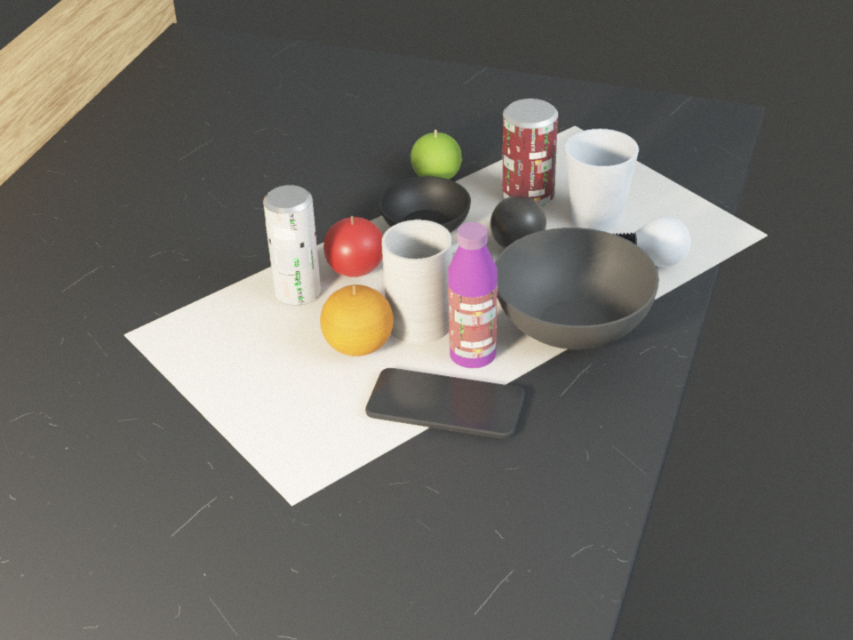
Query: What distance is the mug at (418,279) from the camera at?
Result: Maybe 1.41 metres.
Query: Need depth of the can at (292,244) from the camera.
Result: The camera is 1.46 metres from the can at (292,244).
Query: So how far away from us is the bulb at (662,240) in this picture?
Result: Looks like 1.52 metres.
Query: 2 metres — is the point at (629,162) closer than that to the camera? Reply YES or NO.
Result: YES
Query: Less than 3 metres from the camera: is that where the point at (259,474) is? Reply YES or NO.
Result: YES
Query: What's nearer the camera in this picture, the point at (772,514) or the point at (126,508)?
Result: Going with the point at (126,508).
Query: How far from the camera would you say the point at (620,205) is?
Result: Depth: 1.60 metres.
